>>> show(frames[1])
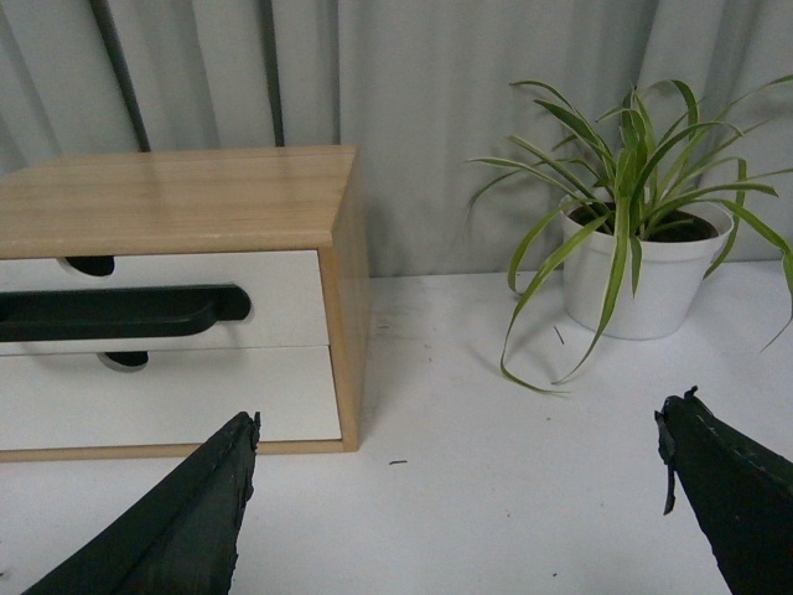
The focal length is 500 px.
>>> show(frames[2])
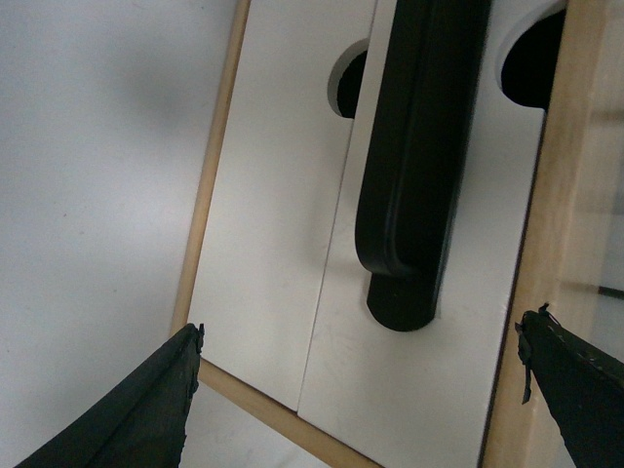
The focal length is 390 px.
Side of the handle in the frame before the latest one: left.
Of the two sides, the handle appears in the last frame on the right.
